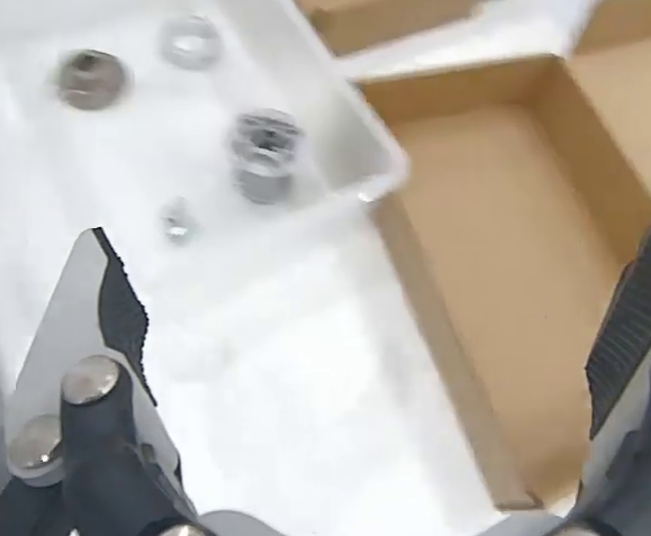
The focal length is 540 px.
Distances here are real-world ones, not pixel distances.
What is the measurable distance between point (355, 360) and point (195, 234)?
0.146 metres

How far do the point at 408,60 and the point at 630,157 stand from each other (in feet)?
0.738

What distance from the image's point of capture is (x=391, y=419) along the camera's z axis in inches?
15.05

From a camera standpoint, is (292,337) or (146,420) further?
(292,337)

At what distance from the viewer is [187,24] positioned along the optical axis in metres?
0.468

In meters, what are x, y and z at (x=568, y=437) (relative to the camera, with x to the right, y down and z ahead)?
(0.168, 0.123, 0.384)

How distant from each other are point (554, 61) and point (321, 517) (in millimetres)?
395

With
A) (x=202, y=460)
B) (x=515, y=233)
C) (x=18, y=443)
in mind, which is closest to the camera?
(x=18, y=443)

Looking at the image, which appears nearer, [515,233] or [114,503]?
[114,503]

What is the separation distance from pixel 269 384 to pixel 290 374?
0.015 metres

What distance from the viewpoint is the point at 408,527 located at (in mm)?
362

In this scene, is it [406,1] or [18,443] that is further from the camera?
[406,1]

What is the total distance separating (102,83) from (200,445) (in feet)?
0.926

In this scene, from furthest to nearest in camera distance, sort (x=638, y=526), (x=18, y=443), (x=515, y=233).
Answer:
(x=515, y=233), (x=18, y=443), (x=638, y=526)

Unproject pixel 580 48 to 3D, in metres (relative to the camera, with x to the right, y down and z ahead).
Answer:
(0.229, -0.193, 0.446)

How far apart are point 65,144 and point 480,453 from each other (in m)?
0.368

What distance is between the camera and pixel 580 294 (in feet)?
1.408

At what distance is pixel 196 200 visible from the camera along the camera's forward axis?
0.417m

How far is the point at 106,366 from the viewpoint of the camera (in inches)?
3.55

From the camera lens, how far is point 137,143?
0.426 m

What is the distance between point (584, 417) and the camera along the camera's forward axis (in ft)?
1.288

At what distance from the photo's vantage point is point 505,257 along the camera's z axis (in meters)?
0.430

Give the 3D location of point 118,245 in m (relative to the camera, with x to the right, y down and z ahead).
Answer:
(-0.144, -0.014, 0.397)
